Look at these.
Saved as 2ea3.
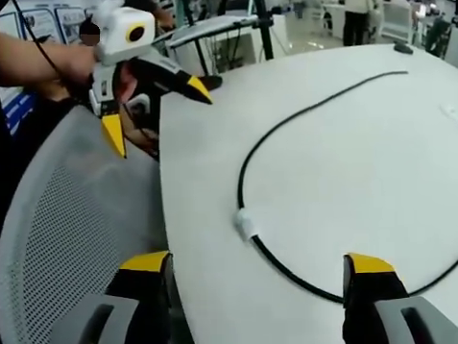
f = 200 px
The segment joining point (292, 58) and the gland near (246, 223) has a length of 55.4 centimetres.
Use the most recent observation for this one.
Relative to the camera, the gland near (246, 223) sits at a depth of 21.1 centimetres.
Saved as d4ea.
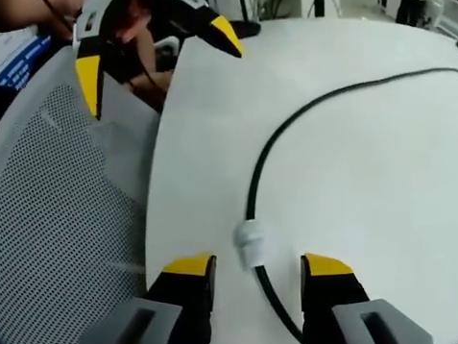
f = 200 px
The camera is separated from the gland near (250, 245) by 14.5 centimetres.
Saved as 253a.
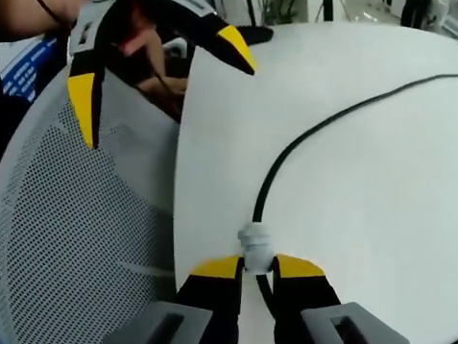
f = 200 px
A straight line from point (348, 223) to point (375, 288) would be 6.7 centimetres long.
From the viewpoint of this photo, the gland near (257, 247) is 11.3 centimetres away.
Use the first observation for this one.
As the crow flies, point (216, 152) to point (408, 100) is 42.9 centimetres.
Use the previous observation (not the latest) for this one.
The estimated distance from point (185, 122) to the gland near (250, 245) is 16.2 centimetres.
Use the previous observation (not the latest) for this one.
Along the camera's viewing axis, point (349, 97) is 20.3 centimetres out.
